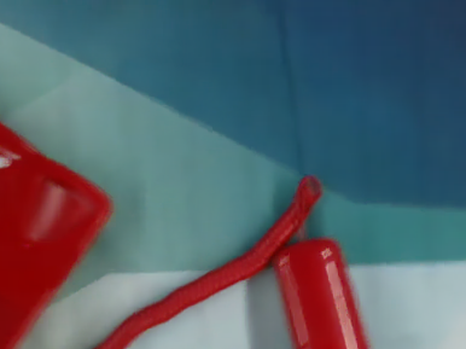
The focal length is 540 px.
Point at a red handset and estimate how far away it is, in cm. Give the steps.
Pixel: (330, 339)
Edge pixels: (289, 326), (357, 306)
Span in the image = sqrt((357 - 289)^2 + (326 - 306)^2) = 71 px
Real span: about 4.5 cm
Depth = focal length * real span / span in the image = 540 * 4.5 / 71 = 34.2 cm
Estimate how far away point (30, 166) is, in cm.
33.7
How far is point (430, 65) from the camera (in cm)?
37.9
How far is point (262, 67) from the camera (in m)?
0.372
